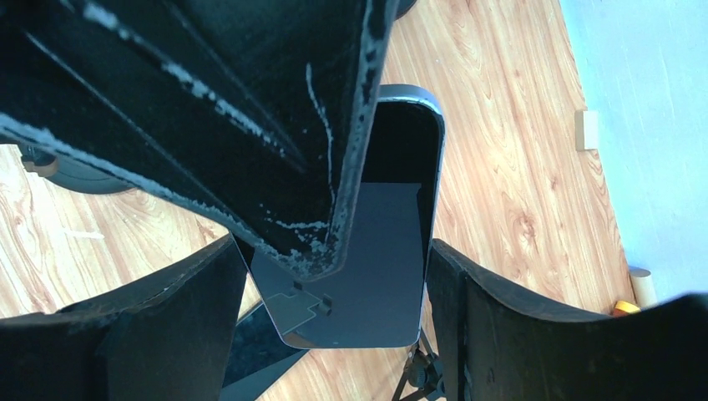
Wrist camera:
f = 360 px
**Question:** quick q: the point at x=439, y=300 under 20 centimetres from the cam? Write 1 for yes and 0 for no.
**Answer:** 1

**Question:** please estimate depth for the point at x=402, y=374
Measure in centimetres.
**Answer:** Approximately 38.2 centimetres

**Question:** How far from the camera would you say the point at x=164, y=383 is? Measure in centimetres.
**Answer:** Approximately 8.1 centimetres

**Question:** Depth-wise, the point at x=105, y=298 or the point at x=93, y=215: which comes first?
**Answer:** The point at x=105, y=298

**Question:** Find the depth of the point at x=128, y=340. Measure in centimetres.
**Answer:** Approximately 6.7 centimetres

